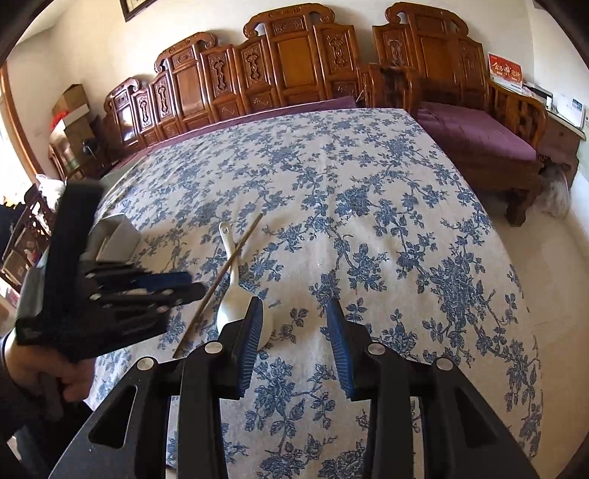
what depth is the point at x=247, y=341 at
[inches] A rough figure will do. 3 inches, roughly.
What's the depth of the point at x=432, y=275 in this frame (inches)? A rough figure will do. 8 inches or so.
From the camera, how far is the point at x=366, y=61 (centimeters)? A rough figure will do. Looks like 93 centimeters.
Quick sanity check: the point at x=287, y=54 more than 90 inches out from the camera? No.
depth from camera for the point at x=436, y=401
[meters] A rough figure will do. Approximately 0.05 meters.
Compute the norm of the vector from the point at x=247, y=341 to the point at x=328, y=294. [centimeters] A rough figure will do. Somewhere around 14 centimeters.
